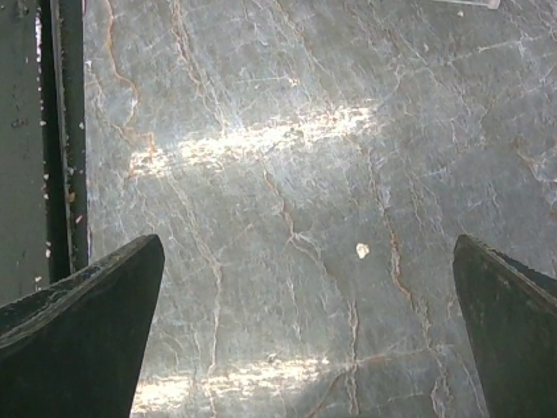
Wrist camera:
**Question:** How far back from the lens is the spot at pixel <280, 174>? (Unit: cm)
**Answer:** 27.3 cm

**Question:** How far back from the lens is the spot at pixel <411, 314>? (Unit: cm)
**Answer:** 25.0 cm

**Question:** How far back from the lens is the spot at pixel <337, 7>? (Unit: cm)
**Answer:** 27.8 cm

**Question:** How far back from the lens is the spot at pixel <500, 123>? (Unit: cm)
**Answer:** 25.2 cm

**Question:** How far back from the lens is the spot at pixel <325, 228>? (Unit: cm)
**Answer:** 26.5 cm

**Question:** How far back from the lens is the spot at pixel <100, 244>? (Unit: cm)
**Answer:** 29.1 cm

